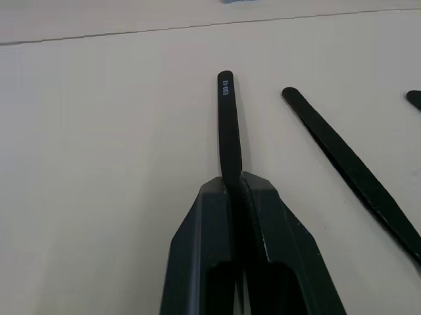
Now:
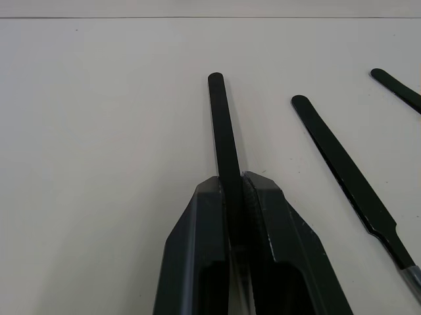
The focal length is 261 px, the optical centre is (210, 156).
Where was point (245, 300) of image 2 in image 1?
on the gripper
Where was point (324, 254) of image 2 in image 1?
on the gripper
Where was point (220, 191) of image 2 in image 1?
on the gripper
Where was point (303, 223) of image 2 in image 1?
on the gripper
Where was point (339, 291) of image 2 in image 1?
on the gripper
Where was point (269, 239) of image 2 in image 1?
on the gripper
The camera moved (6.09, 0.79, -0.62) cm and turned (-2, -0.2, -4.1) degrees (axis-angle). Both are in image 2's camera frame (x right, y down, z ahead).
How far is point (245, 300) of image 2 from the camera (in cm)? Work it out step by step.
Match in image 1: it moves with the camera, so can't triangulate
Estimated depth ≈ 7.6 cm
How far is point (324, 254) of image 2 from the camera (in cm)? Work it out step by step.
Match in image 1: it moves with the camera, so can't triangulate
Estimated depth ≈ 6.1 cm
